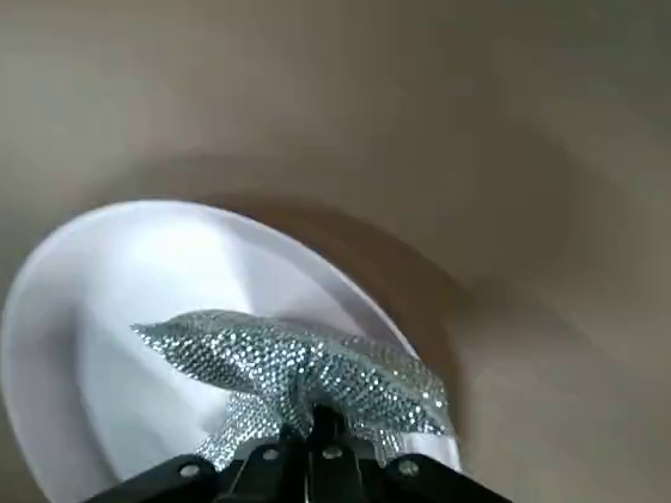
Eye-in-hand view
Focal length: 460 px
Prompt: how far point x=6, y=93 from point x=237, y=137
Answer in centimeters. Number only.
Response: 9.9

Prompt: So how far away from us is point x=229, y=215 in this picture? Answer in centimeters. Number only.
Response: 15.2

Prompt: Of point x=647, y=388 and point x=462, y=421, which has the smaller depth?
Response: point x=647, y=388

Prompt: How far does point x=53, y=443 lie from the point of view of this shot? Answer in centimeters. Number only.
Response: 20.9

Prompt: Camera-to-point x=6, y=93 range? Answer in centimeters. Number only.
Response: 17.7

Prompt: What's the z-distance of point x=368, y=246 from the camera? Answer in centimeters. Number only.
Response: 15.0

